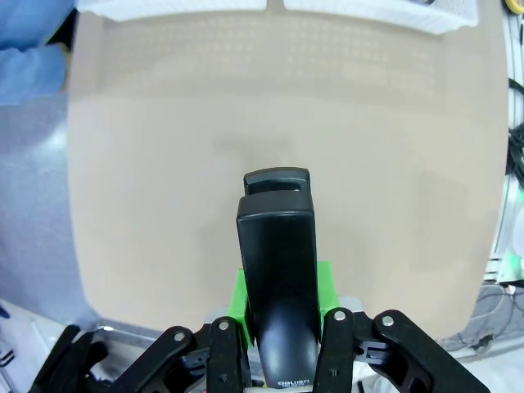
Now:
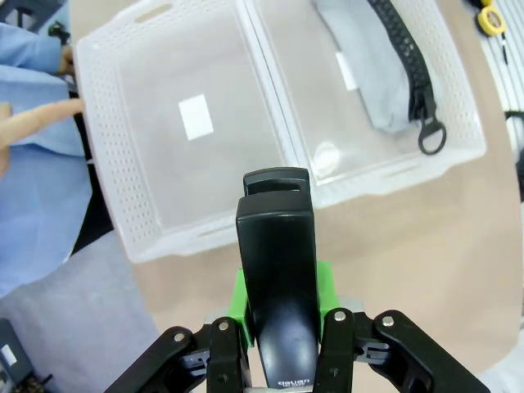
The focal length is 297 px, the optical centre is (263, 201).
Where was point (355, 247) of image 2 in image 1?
[308, 84]
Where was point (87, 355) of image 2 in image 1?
[15, 233]
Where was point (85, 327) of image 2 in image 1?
[23, 203]
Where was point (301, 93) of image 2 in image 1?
out of view
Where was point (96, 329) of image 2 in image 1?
[32, 207]
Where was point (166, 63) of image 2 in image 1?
out of view
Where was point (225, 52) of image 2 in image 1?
out of view
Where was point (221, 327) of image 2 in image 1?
on the gripper
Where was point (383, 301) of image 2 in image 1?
[322, 166]
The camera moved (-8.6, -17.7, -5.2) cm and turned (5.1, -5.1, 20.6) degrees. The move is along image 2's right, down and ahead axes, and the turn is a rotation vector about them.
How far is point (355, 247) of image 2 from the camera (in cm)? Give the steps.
Same point in image 1: (308, 84)
Lens distortion: too large to triangulate
Estimated depth ≈ 37.0 cm
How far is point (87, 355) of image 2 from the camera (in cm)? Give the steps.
Same point in image 1: (15, 233)
Lens distortion: too large to triangulate
Estimated depth ≈ 157.2 cm
